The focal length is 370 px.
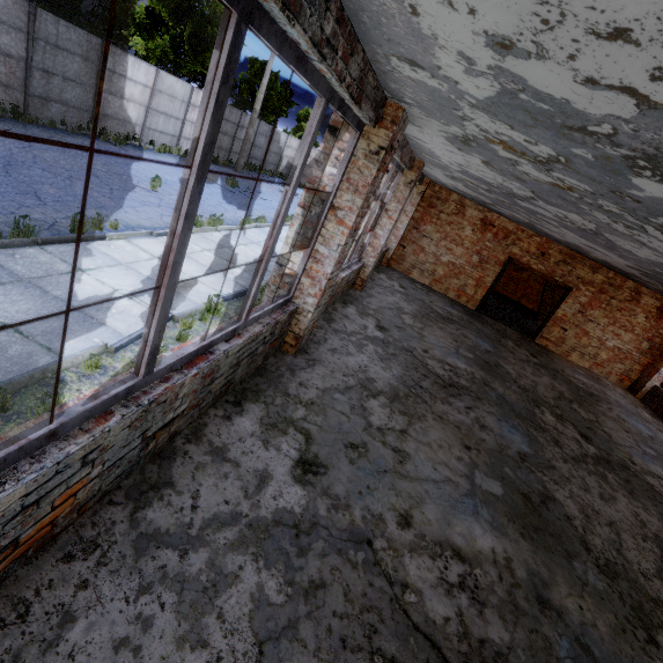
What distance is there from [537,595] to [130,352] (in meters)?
5.80

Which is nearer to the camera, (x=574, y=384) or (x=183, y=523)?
(x=183, y=523)

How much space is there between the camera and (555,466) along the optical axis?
5472 mm

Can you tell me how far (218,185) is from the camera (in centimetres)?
1958

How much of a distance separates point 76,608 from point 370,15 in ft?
11.6

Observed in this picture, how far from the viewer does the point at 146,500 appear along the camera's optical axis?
8.41 ft

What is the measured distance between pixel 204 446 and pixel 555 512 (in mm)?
4248

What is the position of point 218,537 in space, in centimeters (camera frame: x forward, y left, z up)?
(254, 77, -141)

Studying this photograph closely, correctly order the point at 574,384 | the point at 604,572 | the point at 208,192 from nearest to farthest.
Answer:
the point at 604,572, the point at 574,384, the point at 208,192

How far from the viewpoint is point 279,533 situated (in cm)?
274

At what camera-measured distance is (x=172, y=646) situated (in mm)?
1951

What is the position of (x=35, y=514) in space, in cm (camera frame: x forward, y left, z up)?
(187, 146, -91)

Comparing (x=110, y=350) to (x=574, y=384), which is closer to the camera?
(x=110, y=350)

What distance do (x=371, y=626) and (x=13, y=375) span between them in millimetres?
4723

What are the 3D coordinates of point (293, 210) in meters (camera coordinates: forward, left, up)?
(23.05, 2.31, 7.48)

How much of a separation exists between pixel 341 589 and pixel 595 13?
3.25m

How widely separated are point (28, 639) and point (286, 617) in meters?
1.29

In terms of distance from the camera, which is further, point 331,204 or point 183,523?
point 331,204

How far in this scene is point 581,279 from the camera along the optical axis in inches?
481

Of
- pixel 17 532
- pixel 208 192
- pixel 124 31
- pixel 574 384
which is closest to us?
pixel 17 532

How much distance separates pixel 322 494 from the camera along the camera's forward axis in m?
3.22

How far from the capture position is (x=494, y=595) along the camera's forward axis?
9.93 ft

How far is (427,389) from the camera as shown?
19.5 feet
